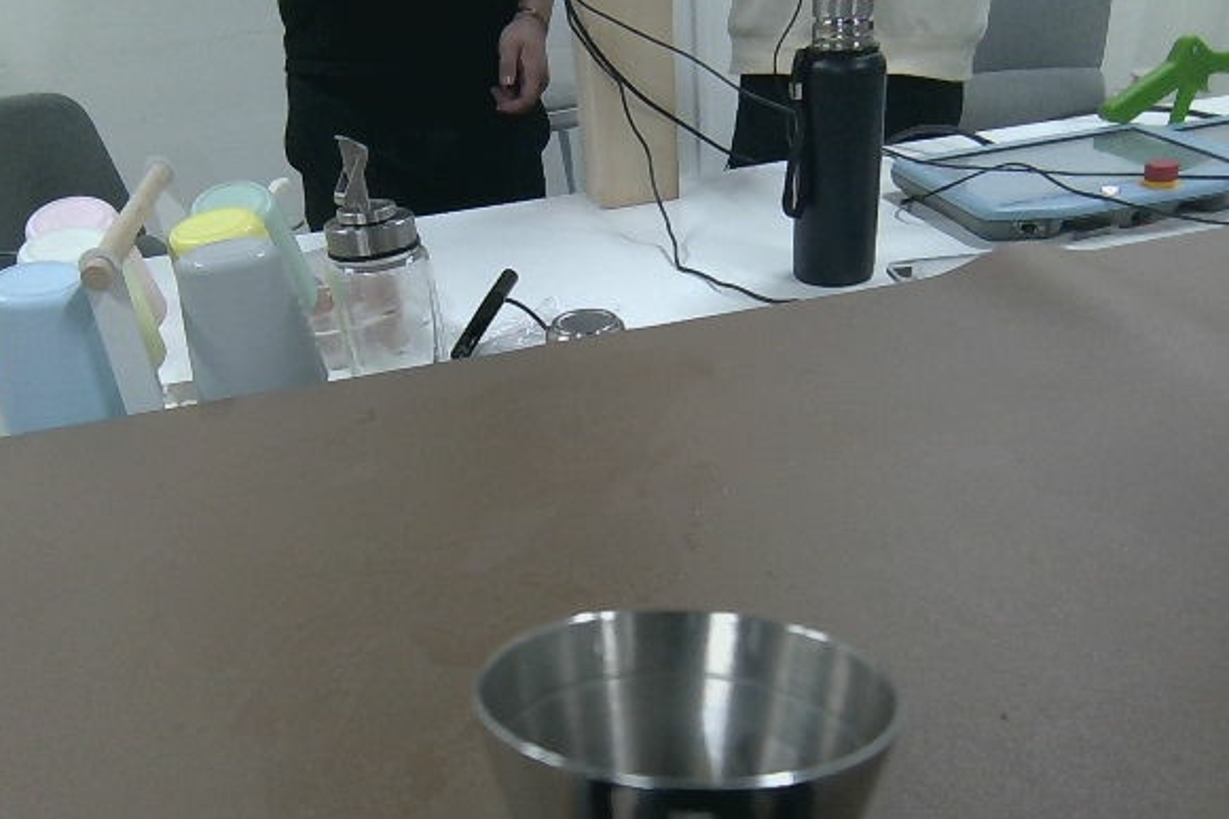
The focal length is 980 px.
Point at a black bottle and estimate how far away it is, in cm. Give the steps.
Location: (832, 187)
Opposite edges: (796, 135), (880, 141)
Size in the image = sqrt((880 - 796)**2 + (141 - 135)**2) = 84 px
Physical size ~ 6.8 cm
Distance = focal length * physical size / size in the image = 980 * 6.8 / 84 = 79.3 cm
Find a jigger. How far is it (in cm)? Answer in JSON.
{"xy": [686, 758], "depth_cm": 19.6}
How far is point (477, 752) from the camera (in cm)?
28.5
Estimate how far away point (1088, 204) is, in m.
0.891
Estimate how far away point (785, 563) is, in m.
0.348
